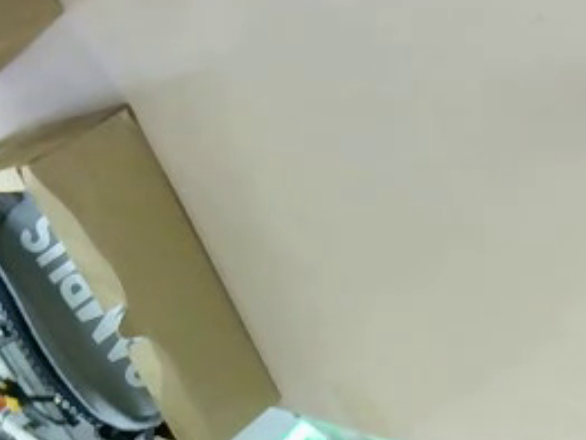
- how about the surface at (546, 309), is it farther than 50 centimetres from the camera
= No
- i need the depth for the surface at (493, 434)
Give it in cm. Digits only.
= 41.1
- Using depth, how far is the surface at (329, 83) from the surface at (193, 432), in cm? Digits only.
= 27.8
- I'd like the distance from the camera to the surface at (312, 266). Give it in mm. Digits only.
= 455
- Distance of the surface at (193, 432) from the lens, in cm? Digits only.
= 53.0
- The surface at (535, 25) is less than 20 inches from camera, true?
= Yes
